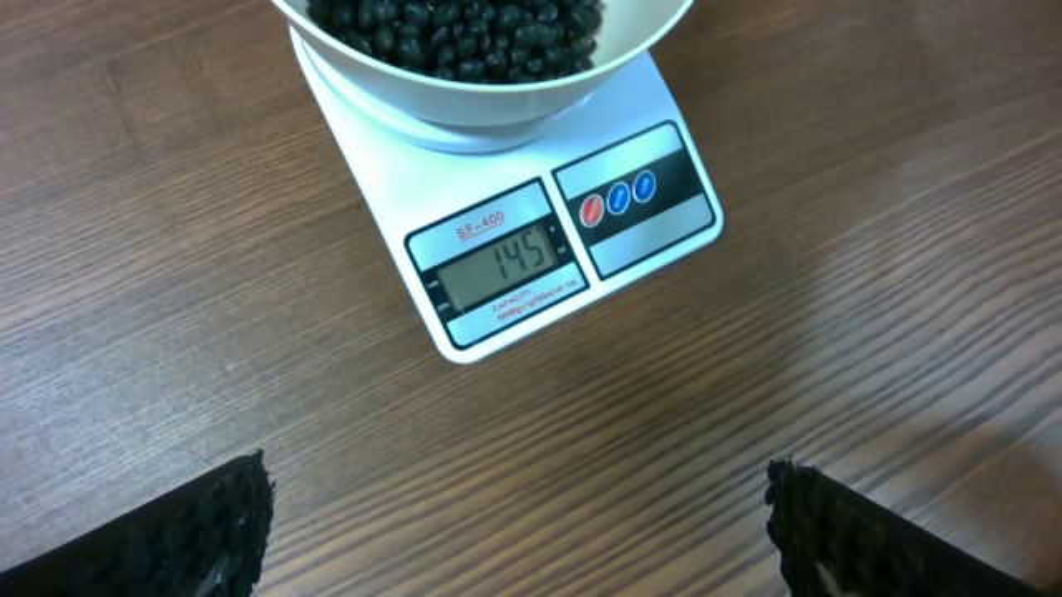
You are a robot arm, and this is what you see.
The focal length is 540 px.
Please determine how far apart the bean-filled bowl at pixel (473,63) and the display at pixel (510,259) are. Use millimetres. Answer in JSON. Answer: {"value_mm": 81}
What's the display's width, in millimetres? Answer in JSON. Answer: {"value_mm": 21}
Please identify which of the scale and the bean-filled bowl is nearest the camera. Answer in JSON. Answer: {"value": "bean-filled bowl"}
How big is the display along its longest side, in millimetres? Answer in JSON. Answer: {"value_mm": 51}
